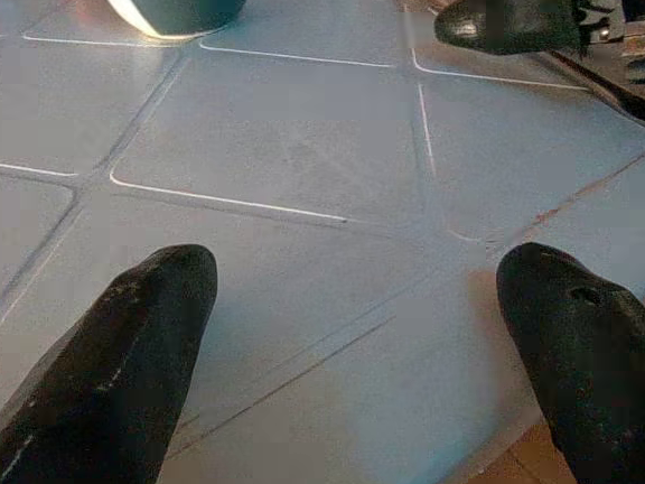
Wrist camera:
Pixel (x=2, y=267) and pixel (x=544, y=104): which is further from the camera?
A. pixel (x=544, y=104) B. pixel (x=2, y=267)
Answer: A
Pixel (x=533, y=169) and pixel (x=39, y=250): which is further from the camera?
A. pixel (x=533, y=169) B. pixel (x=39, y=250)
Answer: A
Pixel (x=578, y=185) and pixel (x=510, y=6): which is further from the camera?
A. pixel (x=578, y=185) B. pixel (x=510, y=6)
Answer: B
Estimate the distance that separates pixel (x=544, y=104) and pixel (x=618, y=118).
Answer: 1.1 inches.
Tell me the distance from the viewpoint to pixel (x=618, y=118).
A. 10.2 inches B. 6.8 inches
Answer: B
